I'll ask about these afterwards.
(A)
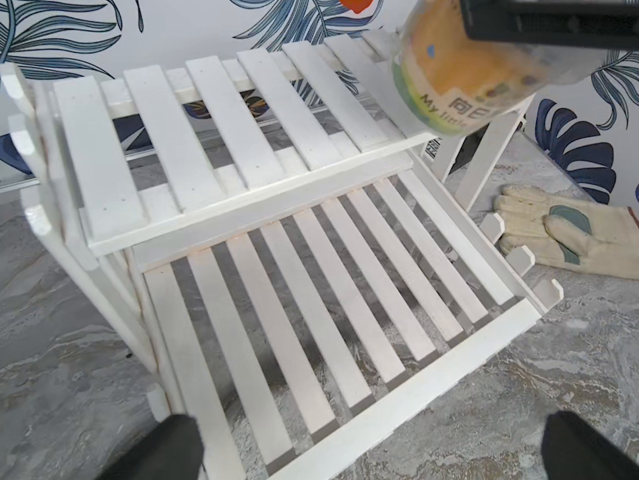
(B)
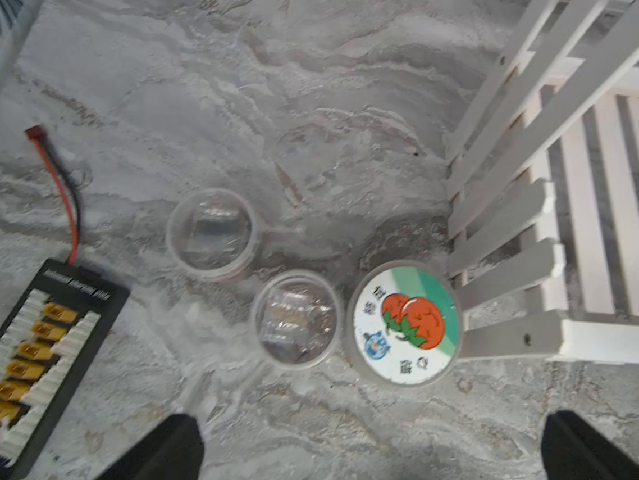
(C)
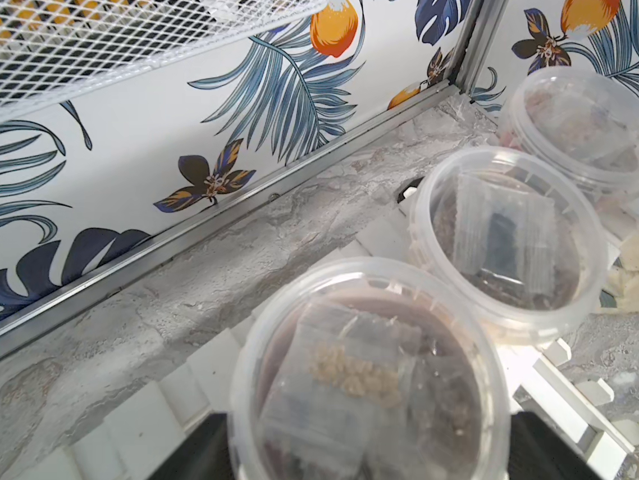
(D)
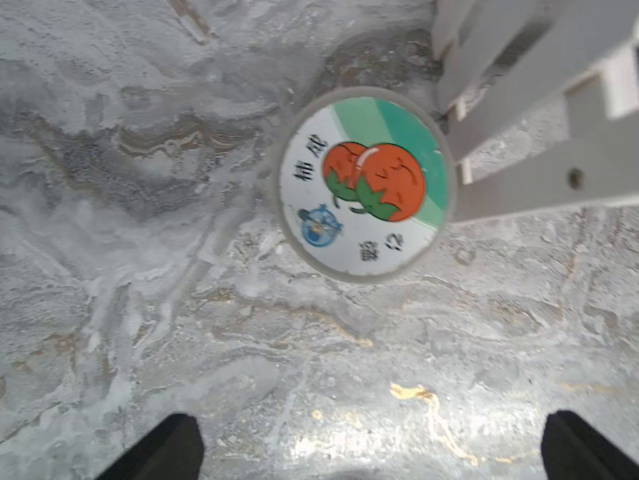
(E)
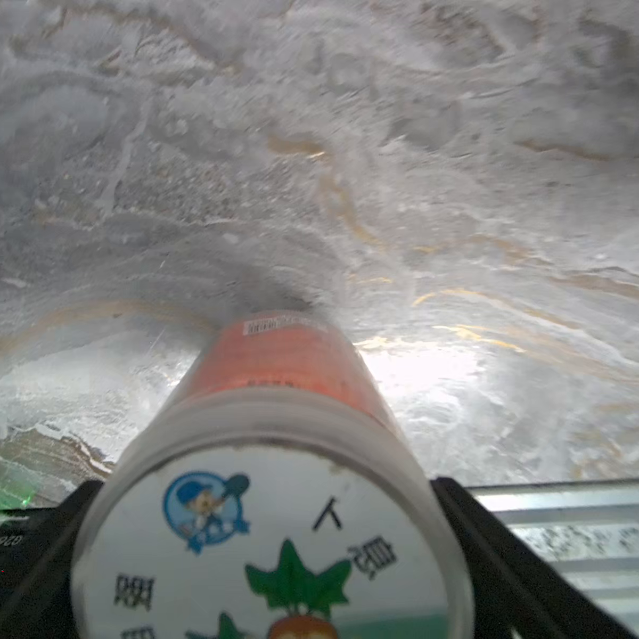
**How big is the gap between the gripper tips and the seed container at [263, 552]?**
3.6 centimeters

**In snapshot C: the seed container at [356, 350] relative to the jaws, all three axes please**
Left 0.5 centimeters; up 1.2 centimeters; forward 1.5 centimeters

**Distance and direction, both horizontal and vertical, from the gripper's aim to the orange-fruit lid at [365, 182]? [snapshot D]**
Left 0.3 centimeters; up 2.8 centimeters

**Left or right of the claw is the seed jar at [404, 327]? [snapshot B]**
Right

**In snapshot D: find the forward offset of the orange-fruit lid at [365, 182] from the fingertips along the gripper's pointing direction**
9.3 centimeters

